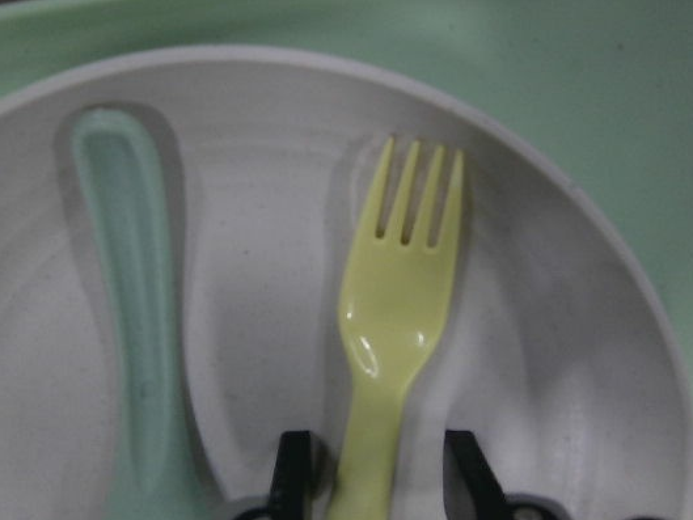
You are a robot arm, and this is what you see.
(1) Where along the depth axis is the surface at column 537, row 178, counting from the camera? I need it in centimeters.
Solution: About 12.4 cm
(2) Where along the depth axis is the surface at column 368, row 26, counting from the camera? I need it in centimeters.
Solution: About 13.6 cm
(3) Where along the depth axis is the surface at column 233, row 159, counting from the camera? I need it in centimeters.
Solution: About 13.6 cm
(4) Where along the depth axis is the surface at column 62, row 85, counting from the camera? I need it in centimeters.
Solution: About 11.3 cm
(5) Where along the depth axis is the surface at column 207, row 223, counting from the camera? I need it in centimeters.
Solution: About 14.0 cm
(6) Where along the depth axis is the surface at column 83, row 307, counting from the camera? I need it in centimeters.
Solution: About 14.1 cm
